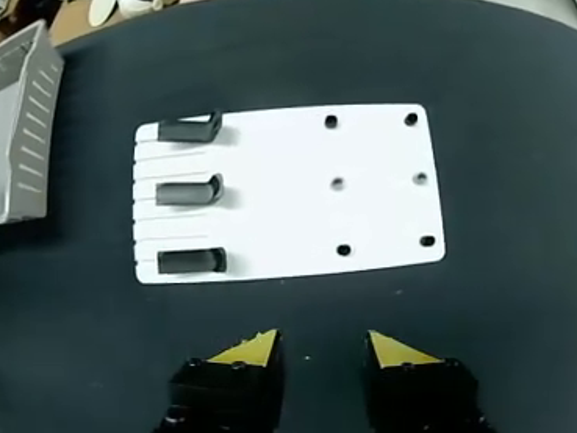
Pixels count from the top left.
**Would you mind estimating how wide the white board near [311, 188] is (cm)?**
15.7 cm wide.

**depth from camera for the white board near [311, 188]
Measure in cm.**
30.1 cm or so.

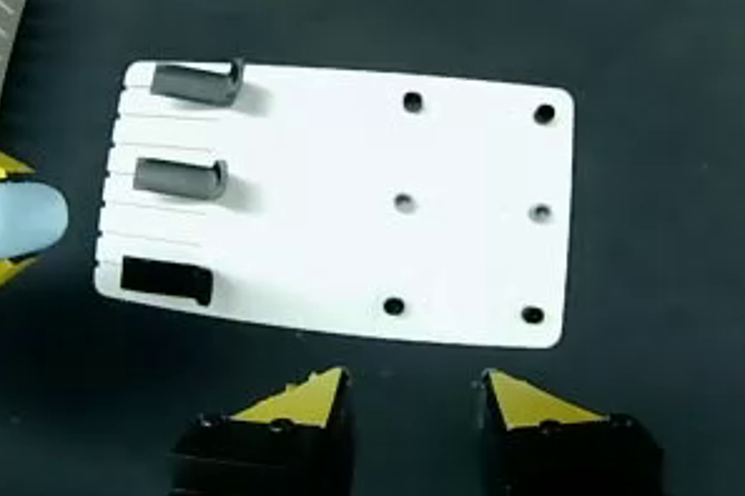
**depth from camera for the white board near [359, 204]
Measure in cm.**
30.9 cm or so.

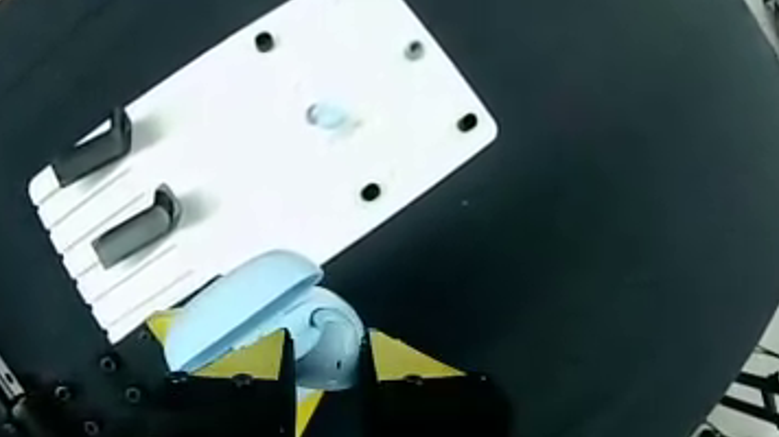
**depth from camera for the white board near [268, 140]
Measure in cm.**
29.3 cm or so.

